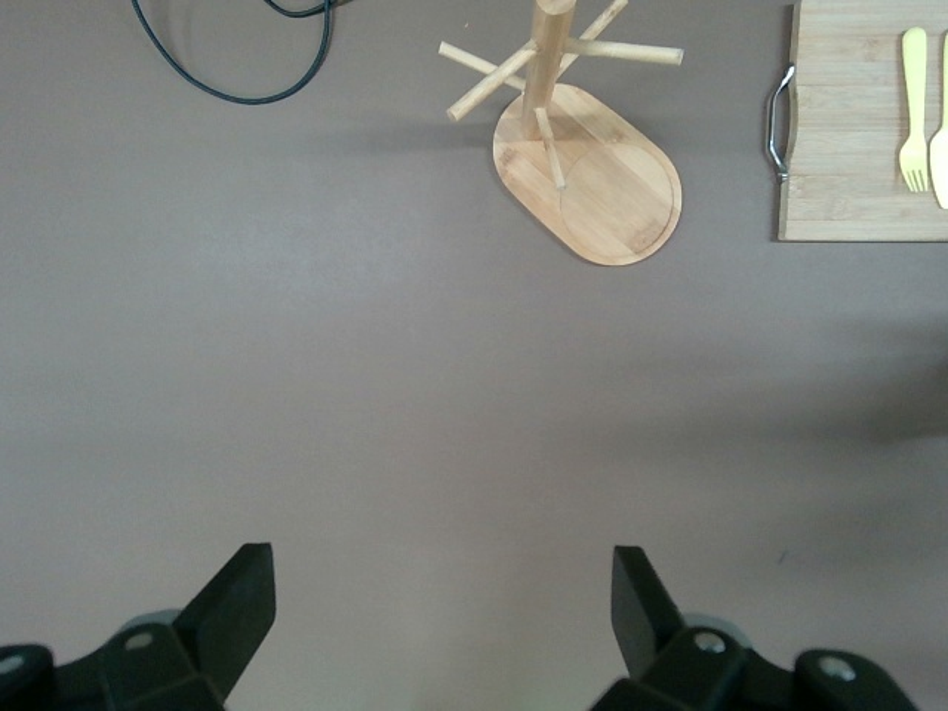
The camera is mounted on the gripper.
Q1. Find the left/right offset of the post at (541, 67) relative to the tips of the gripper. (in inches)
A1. right: 2.1

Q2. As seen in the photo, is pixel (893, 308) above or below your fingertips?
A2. above

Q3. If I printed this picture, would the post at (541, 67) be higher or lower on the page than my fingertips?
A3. higher

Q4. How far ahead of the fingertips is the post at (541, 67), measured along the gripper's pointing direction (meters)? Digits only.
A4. 0.264

